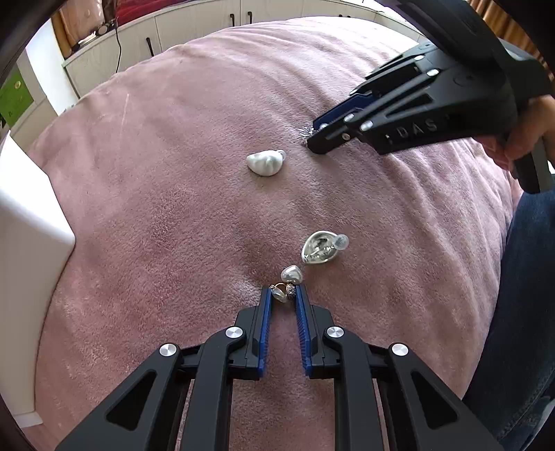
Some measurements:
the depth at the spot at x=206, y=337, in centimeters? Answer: 10.5 centimeters
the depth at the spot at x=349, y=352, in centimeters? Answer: 6.6 centimeters
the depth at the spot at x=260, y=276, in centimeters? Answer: 12.0 centimeters
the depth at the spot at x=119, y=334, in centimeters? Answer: 9.6 centimeters
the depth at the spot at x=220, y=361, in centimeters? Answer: 6.3 centimeters
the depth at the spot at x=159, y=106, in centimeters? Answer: 16.1 centimeters
